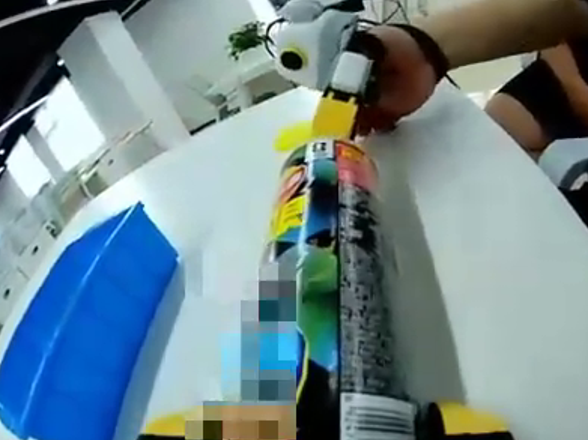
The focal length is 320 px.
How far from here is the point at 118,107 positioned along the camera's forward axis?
3.728 meters

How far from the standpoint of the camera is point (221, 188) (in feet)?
1.304

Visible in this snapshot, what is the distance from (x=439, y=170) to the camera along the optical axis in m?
0.231

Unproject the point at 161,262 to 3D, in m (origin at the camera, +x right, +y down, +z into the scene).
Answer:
(-0.127, 0.037, 0.282)

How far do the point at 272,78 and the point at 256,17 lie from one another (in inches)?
100.71

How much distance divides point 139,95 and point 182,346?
4.436m

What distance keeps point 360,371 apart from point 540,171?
0.205 meters

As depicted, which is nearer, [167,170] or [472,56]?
[472,56]

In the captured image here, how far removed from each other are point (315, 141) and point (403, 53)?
148 millimetres

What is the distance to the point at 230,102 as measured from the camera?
225.8 cm

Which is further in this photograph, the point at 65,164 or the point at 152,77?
the point at 65,164

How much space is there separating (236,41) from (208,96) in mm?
745

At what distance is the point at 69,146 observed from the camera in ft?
14.021

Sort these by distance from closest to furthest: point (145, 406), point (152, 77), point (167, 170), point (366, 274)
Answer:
1. point (366, 274)
2. point (145, 406)
3. point (167, 170)
4. point (152, 77)

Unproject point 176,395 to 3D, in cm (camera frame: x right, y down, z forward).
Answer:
(-8.0, 11.2, 17.5)

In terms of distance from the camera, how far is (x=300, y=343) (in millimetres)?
89

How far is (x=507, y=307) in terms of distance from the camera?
0.408ft

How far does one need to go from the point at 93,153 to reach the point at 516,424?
5569mm

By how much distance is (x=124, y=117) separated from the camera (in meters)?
3.839

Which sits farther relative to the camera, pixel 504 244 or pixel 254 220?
pixel 254 220

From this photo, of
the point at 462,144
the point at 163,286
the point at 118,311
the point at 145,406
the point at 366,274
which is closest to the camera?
the point at 366,274

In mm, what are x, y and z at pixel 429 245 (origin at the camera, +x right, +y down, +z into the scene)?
(82, 14, 179)

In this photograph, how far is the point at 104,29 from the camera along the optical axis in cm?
319.8
